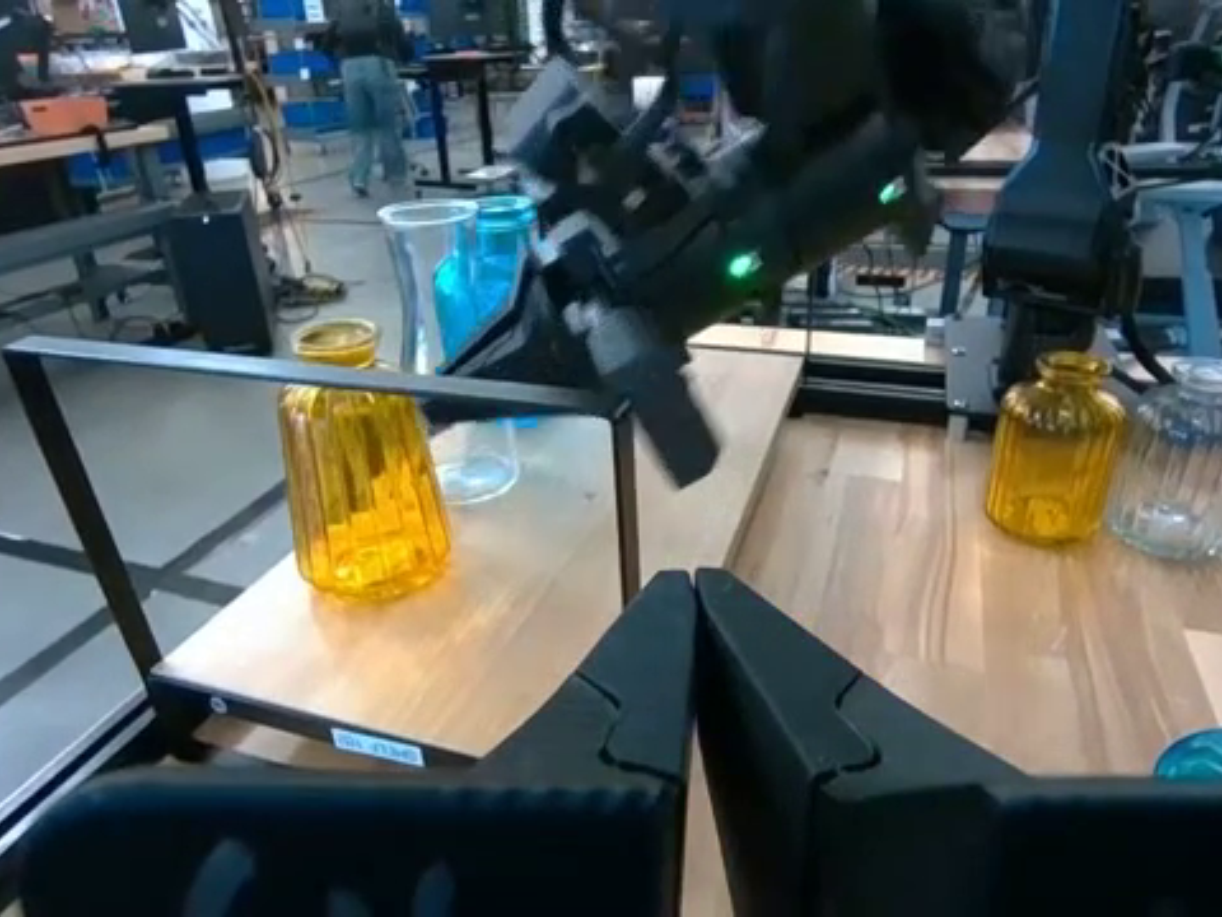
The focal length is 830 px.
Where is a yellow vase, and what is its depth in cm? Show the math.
Location: (1062, 419)
Edges: (1038, 540), (1075, 353)
Size in pixels = √((1075 - 1038)² + (540 - 353)²) = 191 px
Physical size ≈ 10.3 cm
Depth = focal length · physical size / size in pixels = 830 · 10.3 / 191 = 44.8 cm
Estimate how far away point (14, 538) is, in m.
2.14
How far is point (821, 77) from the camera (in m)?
0.27
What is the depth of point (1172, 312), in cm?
173.9
